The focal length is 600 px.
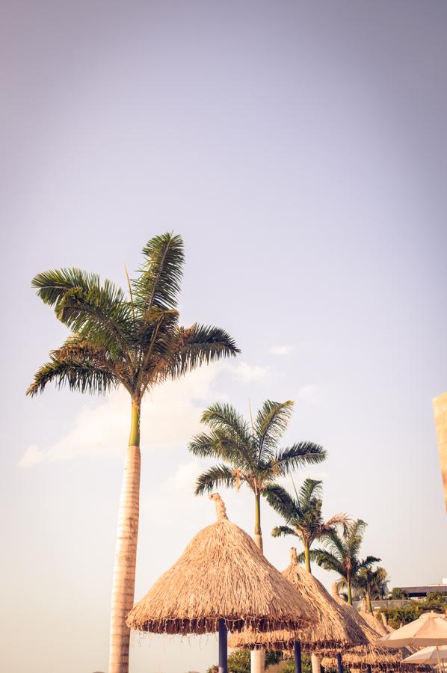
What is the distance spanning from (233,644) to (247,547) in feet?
20.4

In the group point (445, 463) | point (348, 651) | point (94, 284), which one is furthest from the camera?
point (348, 651)

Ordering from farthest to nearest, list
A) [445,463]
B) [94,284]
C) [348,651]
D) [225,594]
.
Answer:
[348,651] > [94,284] > [225,594] > [445,463]

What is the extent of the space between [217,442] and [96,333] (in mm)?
10228

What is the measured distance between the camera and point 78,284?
44.7ft

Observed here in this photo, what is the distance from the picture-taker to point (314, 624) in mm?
12117

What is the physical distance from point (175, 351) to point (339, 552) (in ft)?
92.6

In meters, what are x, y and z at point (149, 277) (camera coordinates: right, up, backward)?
(-1.80, 1.43, -14.52)

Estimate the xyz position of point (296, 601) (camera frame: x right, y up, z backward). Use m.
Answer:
(1.35, -4.91, -11.15)

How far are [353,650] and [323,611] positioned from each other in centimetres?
545

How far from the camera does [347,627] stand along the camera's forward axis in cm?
1641

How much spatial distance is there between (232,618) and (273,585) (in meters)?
0.92

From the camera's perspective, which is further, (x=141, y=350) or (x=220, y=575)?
(x=141, y=350)

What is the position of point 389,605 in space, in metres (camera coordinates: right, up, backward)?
(12.52, -20.23, -45.28)

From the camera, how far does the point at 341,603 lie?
18703 millimetres

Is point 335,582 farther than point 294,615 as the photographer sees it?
Yes

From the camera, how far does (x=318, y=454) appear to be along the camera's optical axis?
24.1m

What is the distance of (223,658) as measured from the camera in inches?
433

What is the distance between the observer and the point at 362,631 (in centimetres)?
1747

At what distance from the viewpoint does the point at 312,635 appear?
1552cm

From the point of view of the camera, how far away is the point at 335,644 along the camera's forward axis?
16938 mm

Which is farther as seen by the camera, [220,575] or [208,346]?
[208,346]

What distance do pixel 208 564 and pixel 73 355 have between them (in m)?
5.83
